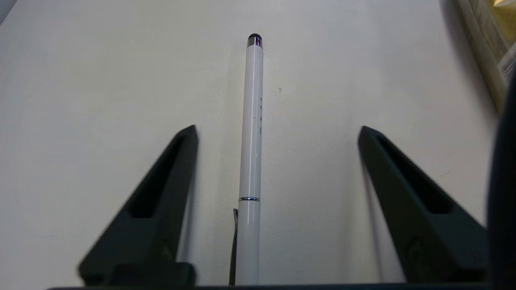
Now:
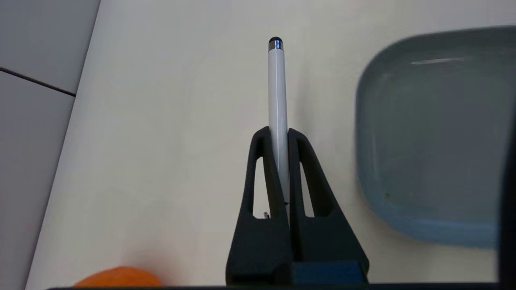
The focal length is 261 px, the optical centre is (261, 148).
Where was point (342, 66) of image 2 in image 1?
out of view
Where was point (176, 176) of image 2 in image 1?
out of view
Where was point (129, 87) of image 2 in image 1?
out of view
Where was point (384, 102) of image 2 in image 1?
out of view
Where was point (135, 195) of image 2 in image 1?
out of view
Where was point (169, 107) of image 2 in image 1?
out of view
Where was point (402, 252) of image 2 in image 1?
out of view
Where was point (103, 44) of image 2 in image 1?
out of view
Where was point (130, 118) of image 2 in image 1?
out of view
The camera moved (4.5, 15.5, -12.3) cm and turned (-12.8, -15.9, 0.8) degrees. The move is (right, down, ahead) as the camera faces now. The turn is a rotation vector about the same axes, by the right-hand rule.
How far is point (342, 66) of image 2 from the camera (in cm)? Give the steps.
In image 1: out of view, so can't triangulate
Depth by eye ≈ 20.3 cm
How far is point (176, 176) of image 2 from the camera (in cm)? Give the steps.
In image 1: out of view, so can't triangulate
Depth by eye ≈ 22.8 cm
